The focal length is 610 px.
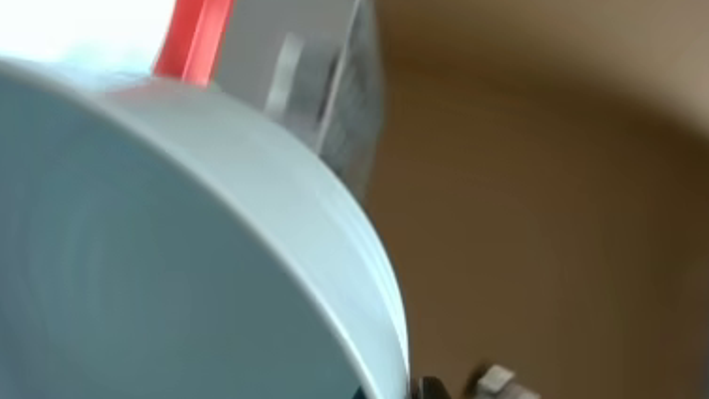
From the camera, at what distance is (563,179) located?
3.590 ft

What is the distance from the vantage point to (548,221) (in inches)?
42.72

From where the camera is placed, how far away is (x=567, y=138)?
110.5cm

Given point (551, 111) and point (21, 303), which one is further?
point (551, 111)

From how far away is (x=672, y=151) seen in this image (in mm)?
1080

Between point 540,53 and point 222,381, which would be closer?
point 222,381

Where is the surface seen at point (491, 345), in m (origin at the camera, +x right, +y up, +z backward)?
(0.242, -0.255, -1.055)

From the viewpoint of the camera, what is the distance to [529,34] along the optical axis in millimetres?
830

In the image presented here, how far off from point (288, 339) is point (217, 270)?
22 millimetres

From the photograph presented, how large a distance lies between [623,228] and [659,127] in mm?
192

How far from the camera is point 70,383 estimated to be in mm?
147

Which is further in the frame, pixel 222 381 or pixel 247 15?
pixel 247 15

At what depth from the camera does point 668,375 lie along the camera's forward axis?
1.023 meters

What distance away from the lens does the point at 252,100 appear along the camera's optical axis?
0.482 m

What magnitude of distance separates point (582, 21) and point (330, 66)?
0.442 meters

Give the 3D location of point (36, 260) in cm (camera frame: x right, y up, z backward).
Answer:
(-6.8, -1.3, -13.7)

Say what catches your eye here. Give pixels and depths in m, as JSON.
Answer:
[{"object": "bowl", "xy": [49, 285], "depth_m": 0.140}]

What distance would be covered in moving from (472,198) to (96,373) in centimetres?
99.8
